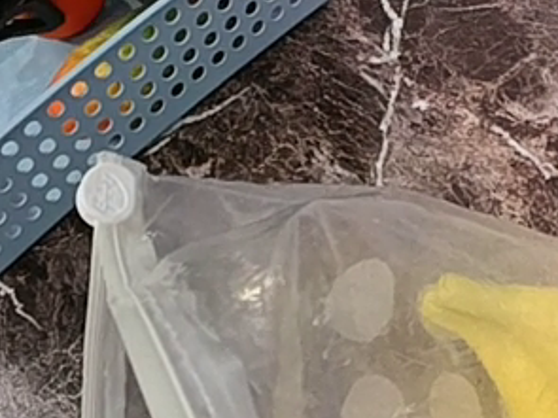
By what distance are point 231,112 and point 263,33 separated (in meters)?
0.05

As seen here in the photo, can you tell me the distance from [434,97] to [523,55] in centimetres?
6.1

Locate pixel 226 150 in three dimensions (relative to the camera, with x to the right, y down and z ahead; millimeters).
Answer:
(-29, -32, 353)

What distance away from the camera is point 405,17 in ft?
1.24

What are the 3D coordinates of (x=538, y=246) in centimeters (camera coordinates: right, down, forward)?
(11.9, 1.6, 28.2)

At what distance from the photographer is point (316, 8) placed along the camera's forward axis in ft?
1.30

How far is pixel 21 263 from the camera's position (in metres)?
0.34

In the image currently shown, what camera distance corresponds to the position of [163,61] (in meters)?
0.33

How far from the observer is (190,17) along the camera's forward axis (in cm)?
32.1

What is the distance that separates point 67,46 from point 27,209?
0.507ft

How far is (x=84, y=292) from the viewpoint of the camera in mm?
325

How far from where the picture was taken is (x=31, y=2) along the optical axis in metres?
0.33

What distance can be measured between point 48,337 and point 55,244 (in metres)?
0.06

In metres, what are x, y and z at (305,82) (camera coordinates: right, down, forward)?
(0.015, -0.072, 0.366)

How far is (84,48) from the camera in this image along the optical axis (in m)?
0.34

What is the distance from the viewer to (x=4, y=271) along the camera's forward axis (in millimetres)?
344

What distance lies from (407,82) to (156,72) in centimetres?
13.7

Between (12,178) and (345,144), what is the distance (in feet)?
0.56
